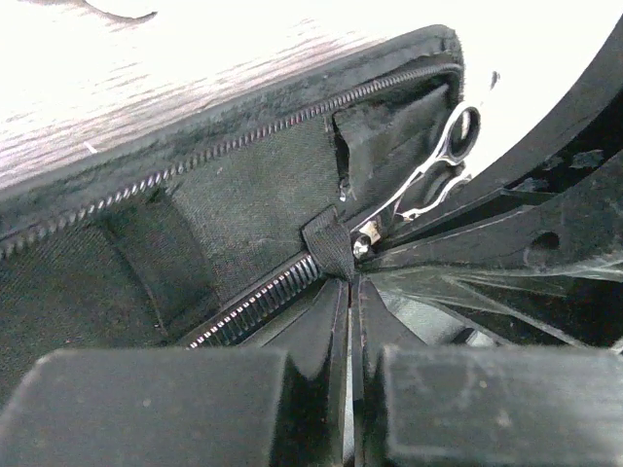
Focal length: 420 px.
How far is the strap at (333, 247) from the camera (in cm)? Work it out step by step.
True size ≈ 1.4 cm
Edge pixels: (313, 258), (349, 239)
Size in the image = √((349 - 313)² + (258 - 239)²) = 41 px
Distance from the camera = focal length · true size / size in the image = 420 · 1.4 / 41 = 14.3 cm
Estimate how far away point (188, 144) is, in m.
0.12
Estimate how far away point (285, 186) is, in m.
0.15
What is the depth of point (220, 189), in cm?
13.8
